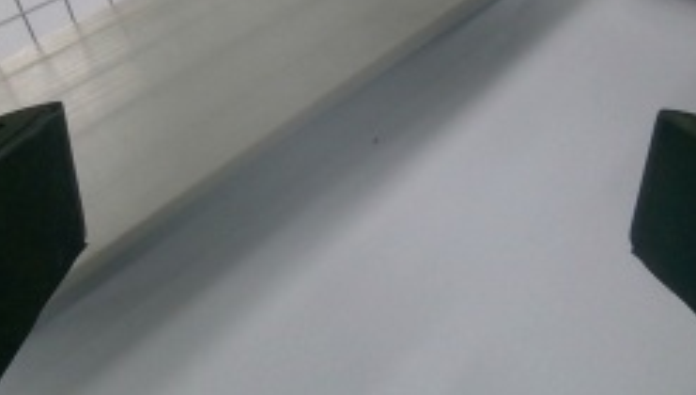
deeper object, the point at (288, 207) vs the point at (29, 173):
The point at (288, 207)
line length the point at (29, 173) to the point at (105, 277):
191mm
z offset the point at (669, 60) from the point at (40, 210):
269mm
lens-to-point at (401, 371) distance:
240mm
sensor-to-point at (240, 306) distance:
254mm
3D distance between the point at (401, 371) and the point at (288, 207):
90mm
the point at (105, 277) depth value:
260mm
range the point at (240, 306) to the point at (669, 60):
278mm
